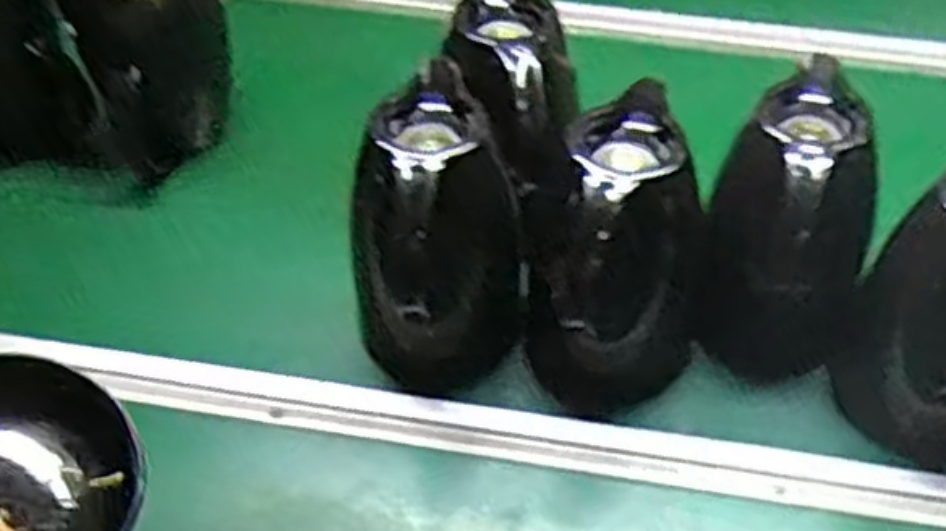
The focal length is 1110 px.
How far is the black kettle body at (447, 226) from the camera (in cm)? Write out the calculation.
Endpoints: (422, 67), (457, 392)
True size ≈ 24.1 cm
Apparent size = sqrt((457 - 422)^2 + (392 - 67)^2) = 327 px
Distance from the camera = focal length * true size / apparent size = 1110 * 24.1 / 327 = 81.8 cm
